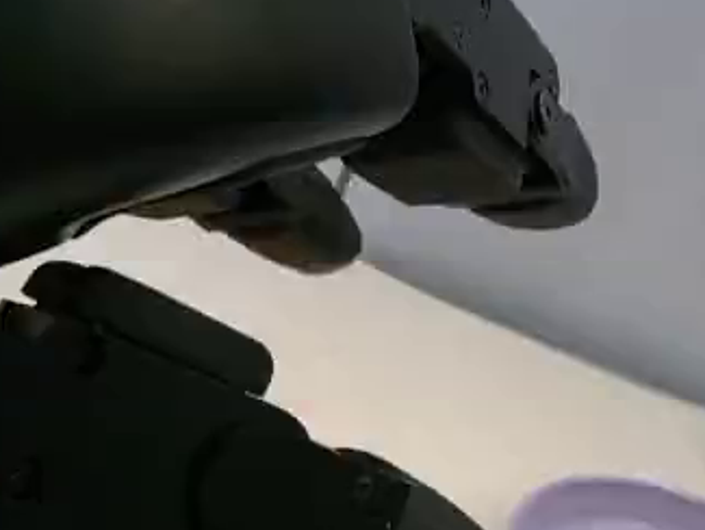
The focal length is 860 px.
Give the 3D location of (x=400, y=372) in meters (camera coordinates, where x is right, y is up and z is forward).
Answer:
(0.024, -0.053, 0.420)

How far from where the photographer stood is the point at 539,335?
552mm

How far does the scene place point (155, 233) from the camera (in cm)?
47.5

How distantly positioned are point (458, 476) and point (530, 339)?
0.197 metres

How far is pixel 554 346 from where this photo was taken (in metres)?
0.552

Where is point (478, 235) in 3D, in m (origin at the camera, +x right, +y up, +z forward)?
(0.080, 0.018, 0.541)

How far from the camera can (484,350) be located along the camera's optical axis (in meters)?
0.485

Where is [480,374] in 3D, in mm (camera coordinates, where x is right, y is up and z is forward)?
(68, -59, 450)

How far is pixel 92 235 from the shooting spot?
1.453ft

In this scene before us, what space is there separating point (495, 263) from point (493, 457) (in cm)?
19.5

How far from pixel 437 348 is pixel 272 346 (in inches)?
4.25

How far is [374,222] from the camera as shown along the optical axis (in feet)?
1.823

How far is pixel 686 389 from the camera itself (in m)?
0.543

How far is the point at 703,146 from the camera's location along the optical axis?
0.495 metres

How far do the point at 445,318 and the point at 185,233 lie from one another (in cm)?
15.8

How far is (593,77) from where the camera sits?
49.7 cm
